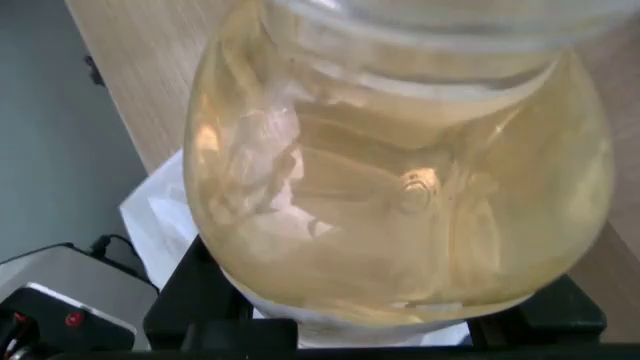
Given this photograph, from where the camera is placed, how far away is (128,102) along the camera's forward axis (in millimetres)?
355

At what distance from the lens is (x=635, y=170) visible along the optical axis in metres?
0.373

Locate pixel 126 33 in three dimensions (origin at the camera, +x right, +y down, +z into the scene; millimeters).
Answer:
(-226, -171, 378)

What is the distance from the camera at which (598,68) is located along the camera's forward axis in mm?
364

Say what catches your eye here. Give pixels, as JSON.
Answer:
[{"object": "bag", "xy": [161, 220]}, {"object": "bottle", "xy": [400, 169]}]

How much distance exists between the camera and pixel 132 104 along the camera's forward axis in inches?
13.97

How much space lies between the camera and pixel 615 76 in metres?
0.358

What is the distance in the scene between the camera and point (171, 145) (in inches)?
13.77

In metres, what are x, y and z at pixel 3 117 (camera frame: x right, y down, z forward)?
(-0.897, -0.175, 0.917)

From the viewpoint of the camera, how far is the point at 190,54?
388 mm

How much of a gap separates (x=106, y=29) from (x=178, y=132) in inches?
6.11

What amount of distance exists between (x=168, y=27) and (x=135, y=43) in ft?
0.143

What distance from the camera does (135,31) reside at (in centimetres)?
38.2
